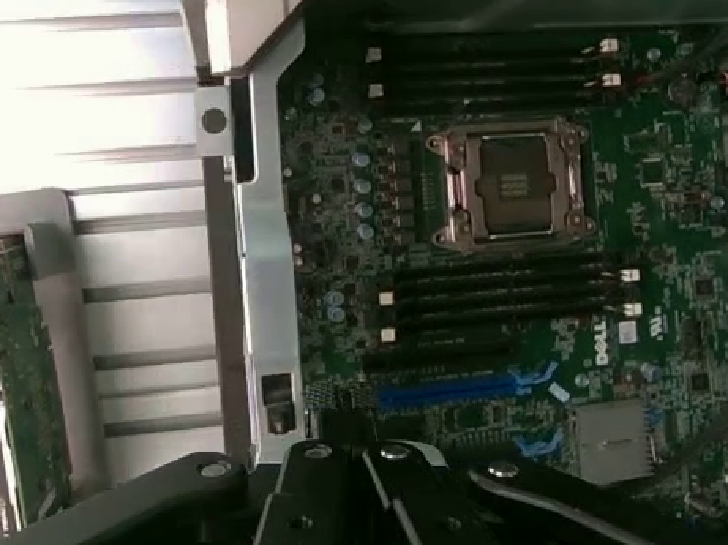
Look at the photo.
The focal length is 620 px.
To crop the square silver processor chip at pixel 610,430 out of the photo while keeping the processor socket, which edge should you trim from: bottom or top?
bottom
Scrolling through this picture from its upper end, which of the processor socket or the square silver processor chip at pixel 610,430 do you come across first?
the processor socket
